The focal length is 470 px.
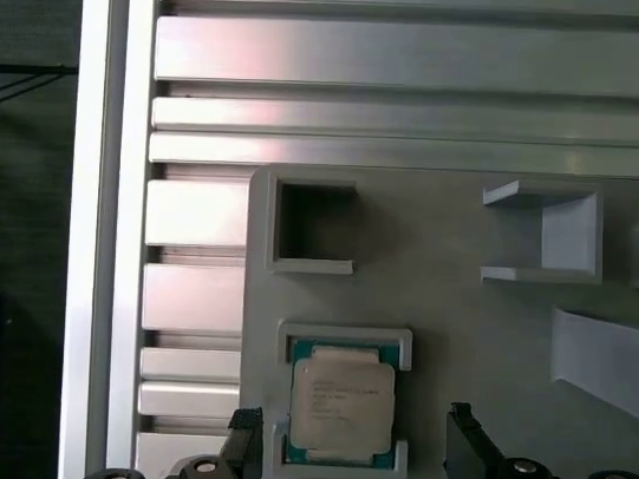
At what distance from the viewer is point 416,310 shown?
0.696ft

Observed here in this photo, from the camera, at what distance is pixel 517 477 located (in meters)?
0.102

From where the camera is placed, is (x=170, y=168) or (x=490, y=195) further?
(x=170, y=168)

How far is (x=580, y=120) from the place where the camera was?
0.723ft

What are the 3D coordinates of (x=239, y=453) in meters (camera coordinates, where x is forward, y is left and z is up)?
(0.118, 0.020, -0.054)

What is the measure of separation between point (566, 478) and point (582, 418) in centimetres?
2.8

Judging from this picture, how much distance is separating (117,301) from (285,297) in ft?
0.266

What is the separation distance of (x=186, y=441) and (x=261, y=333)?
64 mm

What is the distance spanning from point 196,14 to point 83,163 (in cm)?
9.1

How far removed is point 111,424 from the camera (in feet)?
0.727

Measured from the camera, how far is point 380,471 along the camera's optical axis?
199 millimetres

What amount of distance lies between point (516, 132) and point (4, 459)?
4.287 ft

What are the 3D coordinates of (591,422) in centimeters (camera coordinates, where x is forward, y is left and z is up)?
(20.9, -12.3, -8.3)

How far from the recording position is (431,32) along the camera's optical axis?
222mm

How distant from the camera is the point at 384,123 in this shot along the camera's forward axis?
0.223m

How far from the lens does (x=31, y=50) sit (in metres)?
1.121

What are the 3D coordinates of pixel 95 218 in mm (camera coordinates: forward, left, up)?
(224, 107, 10)

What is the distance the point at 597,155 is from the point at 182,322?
8.35 inches

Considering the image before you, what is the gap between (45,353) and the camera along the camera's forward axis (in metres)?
1.079
